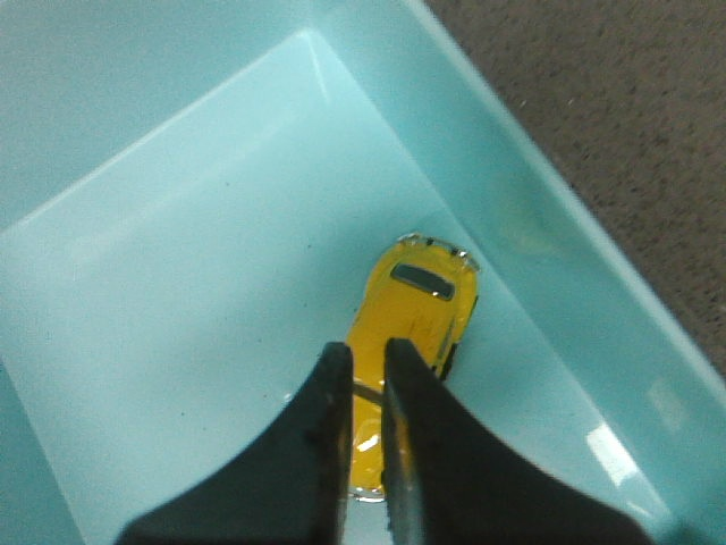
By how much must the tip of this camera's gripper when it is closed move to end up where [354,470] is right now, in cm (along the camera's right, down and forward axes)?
(-0.3, 4.6, 8.6)

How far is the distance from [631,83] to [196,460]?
267 millimetres

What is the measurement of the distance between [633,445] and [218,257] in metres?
0.195

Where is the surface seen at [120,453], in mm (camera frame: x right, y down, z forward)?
(-108, 91, 252)

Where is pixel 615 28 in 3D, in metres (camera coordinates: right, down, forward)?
(0.124, -0.109, 0.278)

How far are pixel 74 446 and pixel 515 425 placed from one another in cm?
19.5

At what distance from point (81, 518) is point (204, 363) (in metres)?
0.083

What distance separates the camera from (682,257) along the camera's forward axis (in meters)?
0.249

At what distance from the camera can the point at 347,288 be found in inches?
10.04

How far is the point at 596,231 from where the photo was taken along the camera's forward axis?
0.520 ft

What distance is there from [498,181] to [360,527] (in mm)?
149

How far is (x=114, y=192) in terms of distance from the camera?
278 mm

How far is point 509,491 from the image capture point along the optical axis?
0.199 ft

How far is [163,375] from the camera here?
257 mm

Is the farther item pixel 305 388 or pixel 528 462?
pixel 305 388

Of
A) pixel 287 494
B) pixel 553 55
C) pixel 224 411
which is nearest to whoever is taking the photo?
pixel 287 494

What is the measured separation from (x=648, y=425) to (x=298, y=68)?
0.217 meters

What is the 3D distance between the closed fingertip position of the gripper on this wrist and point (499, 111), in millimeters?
100

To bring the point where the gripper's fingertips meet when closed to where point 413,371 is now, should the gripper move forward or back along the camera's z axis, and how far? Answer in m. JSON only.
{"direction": "back", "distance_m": 0.019}

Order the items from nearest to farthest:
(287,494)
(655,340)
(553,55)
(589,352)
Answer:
(287,494) → (655,340) → (589,352) → (553,55)

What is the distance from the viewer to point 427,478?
0.064m

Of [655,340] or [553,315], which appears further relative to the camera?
[553,315]

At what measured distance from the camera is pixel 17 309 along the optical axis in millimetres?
271

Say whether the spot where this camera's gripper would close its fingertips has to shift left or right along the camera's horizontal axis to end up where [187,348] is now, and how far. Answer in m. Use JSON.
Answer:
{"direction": "left", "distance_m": 0.081}

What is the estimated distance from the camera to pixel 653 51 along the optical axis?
10.76 inches

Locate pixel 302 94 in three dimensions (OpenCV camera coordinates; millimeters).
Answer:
(-30, -76, 277)

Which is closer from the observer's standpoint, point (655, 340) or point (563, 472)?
point (655, 340)
